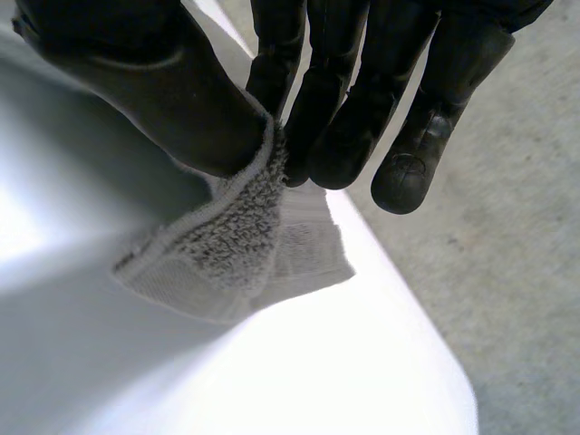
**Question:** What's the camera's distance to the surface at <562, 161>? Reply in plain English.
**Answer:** Estimated at 0.502 m.

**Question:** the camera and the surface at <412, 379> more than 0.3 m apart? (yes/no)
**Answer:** yes

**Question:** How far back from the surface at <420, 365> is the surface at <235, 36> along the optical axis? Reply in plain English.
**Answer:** Just about 0.185 m.

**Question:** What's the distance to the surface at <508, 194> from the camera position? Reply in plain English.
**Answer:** About 0.539 m.

